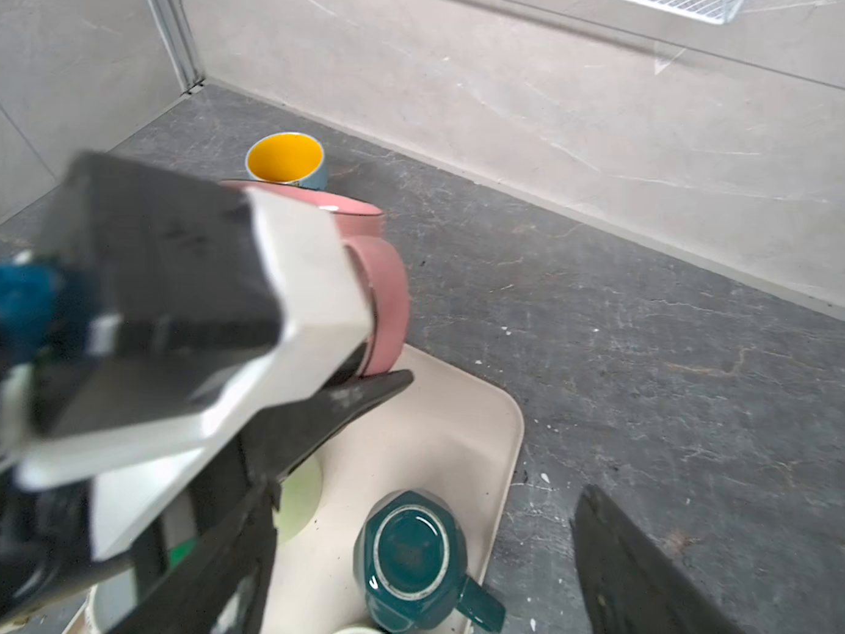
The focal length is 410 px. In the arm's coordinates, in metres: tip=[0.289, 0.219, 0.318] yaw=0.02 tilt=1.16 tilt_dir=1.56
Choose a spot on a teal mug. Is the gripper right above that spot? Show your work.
Teal mug: pixel (412, 576)
Where the gripper would land: (407, 583)
Offset right in the image ≈ 0.003 m
Offset up in the image ≈ 0.003 m
Image right, in the arm's axes = (cos(yaw), sin(yaw)) = (cos(0.02), sin(0.02)) = (1.000, 0.020)
Image up, in the arm's axes = (-sin(yaw), cos(yaw)) = (-0.020, 1.000)
Move = offset right × image right + offset up × image up = 0.003 × (1.000, 0.020) + 0.003 × (-0.020, 1.000) = (0.003, 0.003) m
Goal = tip + move = (0.289, 0.219) + (0.003, 0.003) = (0.292, 0.222) m
Length of the move = √(0.003² + 0.003²) = 0.004 m
Lined up (within 0.02 m)? 0.004 < 0.02, so yes
